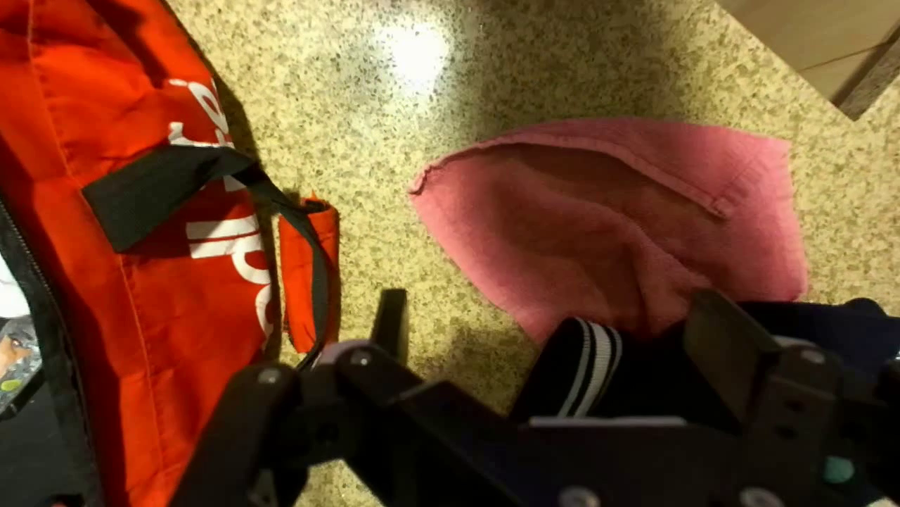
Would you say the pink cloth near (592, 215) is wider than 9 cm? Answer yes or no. Yes.
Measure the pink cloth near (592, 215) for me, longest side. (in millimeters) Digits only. 244
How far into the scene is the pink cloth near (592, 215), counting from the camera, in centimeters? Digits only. 35.5
